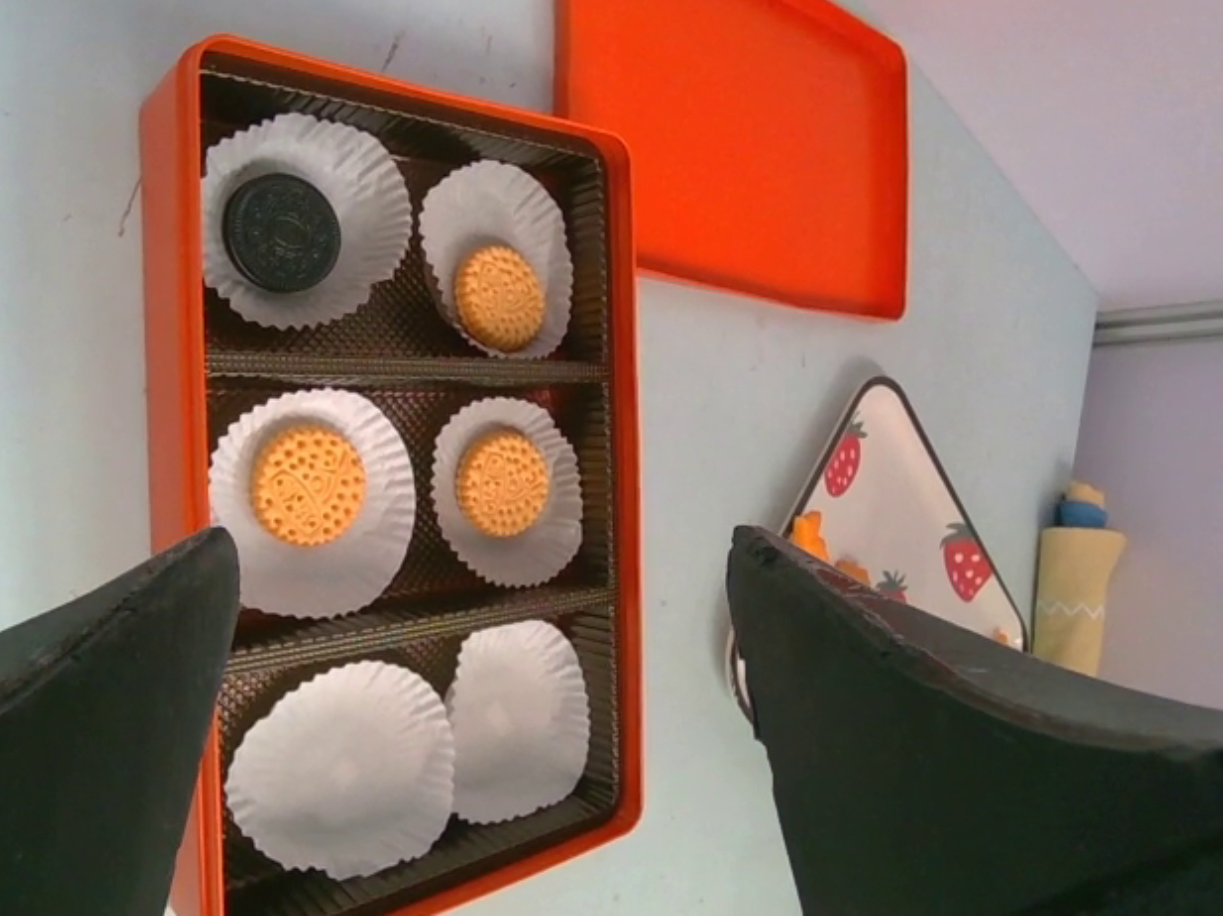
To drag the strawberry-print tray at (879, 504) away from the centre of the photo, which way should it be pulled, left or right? Right
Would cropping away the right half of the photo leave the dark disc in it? Yes
